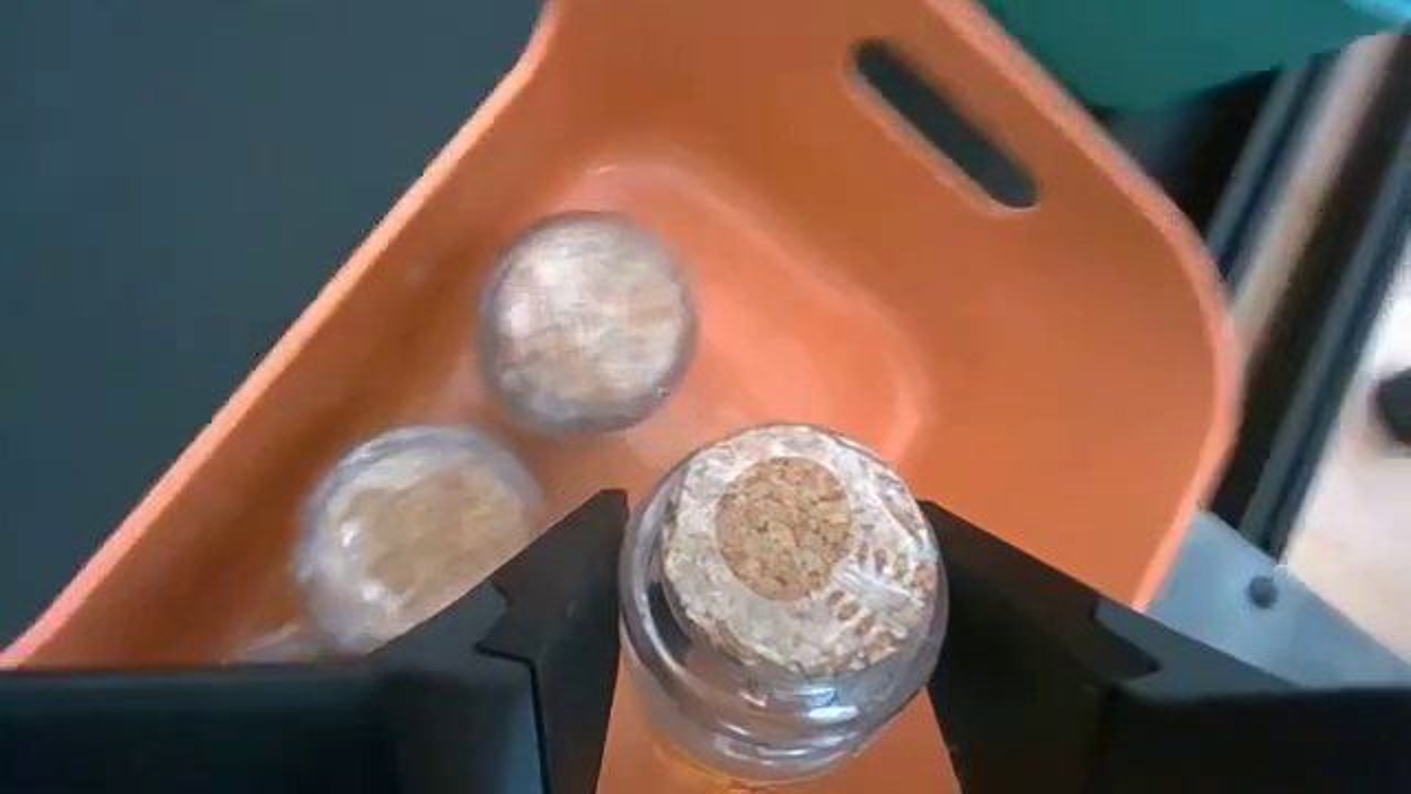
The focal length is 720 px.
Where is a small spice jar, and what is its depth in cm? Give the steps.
Location: (781, 559)
Edges: (631, 663), (934, 541)
Size in the image = √((934 - 631)² + (663 - 541)²) = 327 px
Physical size ≈ 3.6 cm
Distance = focal length · physical size / size in the image = 720 · 3.6 / 327 = 7.9 cm
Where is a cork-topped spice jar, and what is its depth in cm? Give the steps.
Location: (424, 508)
Edges: (301, 590), (514, 457)
Size in the image = √((514 - 301)² + (590 - 457)²) = 251 px
Physical size ≈ 3.8 cm
Distance = focal length · physical size / size in the image = 720 · 3.8 / 251 = 10.9 cm
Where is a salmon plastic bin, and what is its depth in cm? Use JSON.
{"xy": [966, 329], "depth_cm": 17.4}
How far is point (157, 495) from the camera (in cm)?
10.7
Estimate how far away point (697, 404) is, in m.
0.181
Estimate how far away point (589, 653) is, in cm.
7.0
